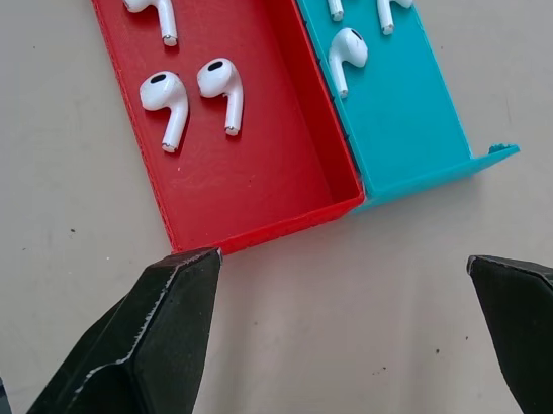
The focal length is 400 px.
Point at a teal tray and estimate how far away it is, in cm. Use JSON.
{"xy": [407, 140], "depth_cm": 17.9}
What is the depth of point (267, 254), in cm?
16.5
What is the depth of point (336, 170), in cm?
15.8
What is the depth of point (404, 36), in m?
0.191
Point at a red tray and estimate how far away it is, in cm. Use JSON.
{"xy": [259, 186], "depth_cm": 16.2}
